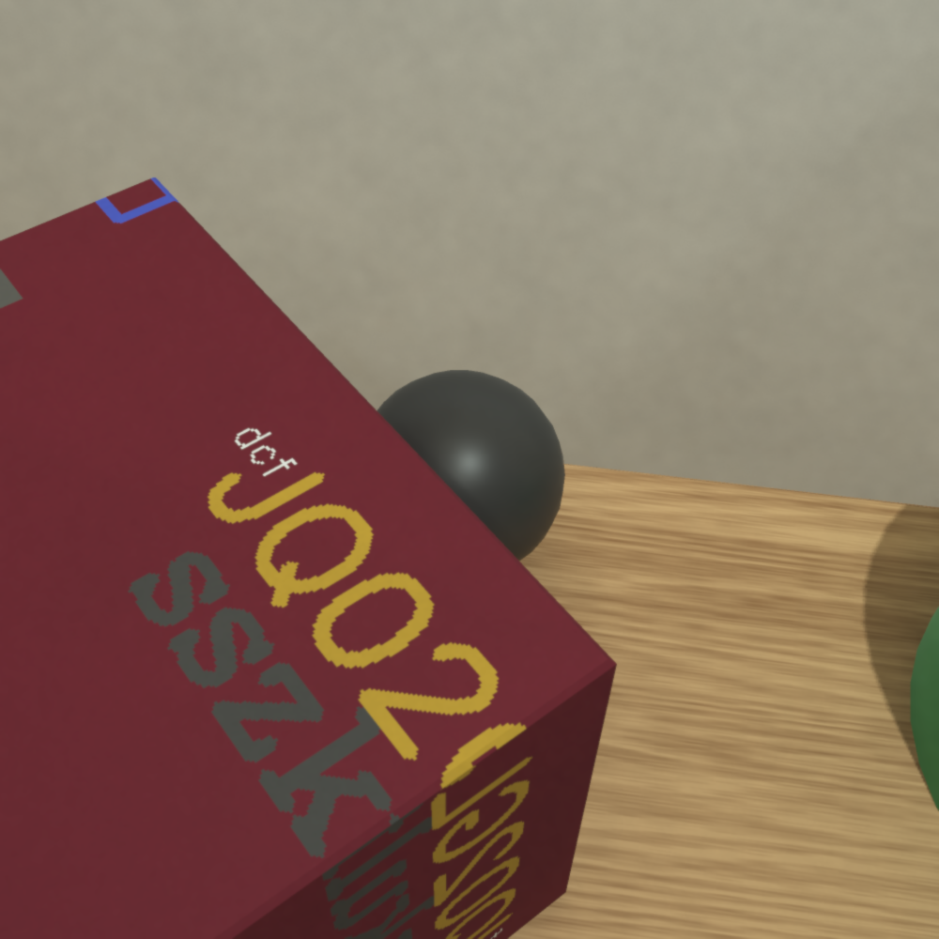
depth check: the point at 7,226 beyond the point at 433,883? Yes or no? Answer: Yes.
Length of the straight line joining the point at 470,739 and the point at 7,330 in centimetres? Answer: 9.0
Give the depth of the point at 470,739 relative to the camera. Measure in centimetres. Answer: 12.8
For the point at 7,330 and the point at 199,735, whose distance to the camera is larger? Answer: point at 7,330
